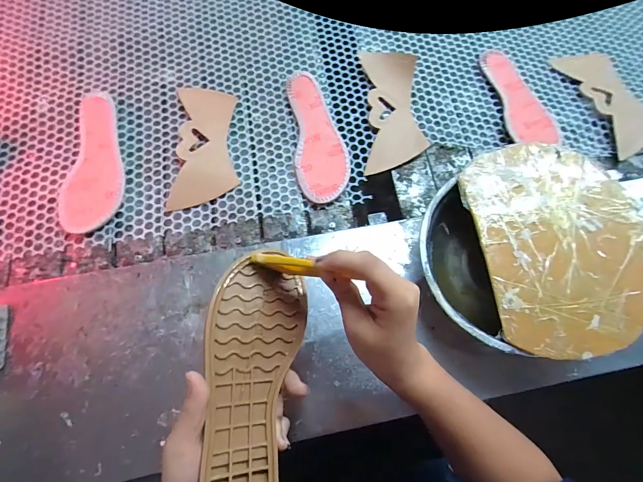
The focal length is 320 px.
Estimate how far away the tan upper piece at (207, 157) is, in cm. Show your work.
Edges: (210, 89), (198, 205)
Real size ≈ 17.7 cm
Size in pixels = √((210 - 198)² + (205 - 89)²) = 117 px
Distance = focal length · real size / size in pixels = 320 · 17.7 / 117 = 48.4 cm
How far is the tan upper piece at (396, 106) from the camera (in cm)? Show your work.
Edges: (391, 52), (395, 167)
Real size ≈ 18.2 cm
Size in pixels = √((395 - 391)² + (167 - 52)²) = 115 px
Distance = focal length · real size / size in pixels = 320 · 18.2 / 115 = 50.6 cm
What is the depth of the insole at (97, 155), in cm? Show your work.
Edges: (109, 96), (77, 234)
Real size ≈ 20.7 cm
Size in pixels = √((109 - 77)² + (234 - 96)²) = 142 px
Distance = focal length · real size / size in pixels = 320 · 20.7 / 142 = 46.6 cm
